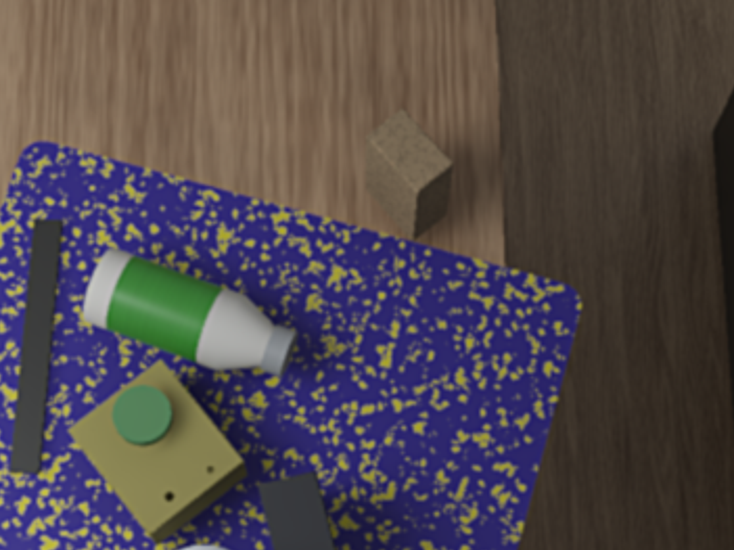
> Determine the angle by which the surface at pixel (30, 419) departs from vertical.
90°
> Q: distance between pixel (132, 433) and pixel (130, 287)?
3.7 in
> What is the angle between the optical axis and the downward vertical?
19°
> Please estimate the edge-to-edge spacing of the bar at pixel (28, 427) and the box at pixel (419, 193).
7.8 in
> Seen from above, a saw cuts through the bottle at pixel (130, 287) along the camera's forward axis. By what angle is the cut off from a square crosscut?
21°
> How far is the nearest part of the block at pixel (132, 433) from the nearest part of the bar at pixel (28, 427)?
0.9 in
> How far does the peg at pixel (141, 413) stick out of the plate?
0.4 in
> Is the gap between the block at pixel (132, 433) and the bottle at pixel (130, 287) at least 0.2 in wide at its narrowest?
yes
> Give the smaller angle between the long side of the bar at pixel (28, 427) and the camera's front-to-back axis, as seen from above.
1°
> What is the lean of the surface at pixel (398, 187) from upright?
1°
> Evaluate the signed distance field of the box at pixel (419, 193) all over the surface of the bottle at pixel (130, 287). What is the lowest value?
4.0 in
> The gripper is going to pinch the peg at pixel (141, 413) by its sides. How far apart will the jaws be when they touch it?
1.4 in
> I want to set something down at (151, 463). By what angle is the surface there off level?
0°
